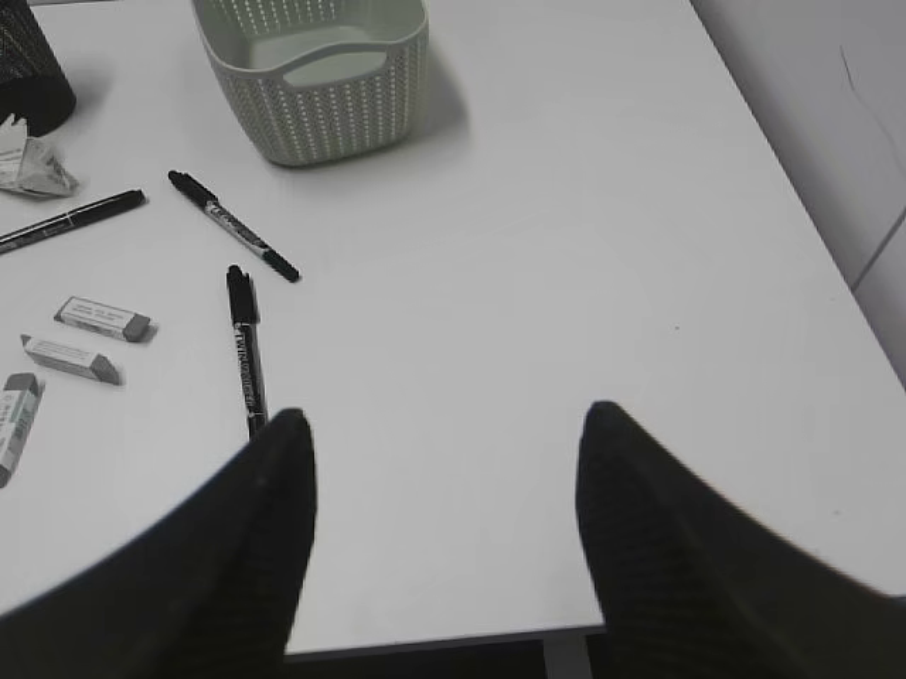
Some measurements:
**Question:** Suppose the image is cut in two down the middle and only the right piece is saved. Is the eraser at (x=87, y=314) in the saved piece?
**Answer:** No

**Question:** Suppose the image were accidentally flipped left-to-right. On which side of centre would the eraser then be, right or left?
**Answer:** Right

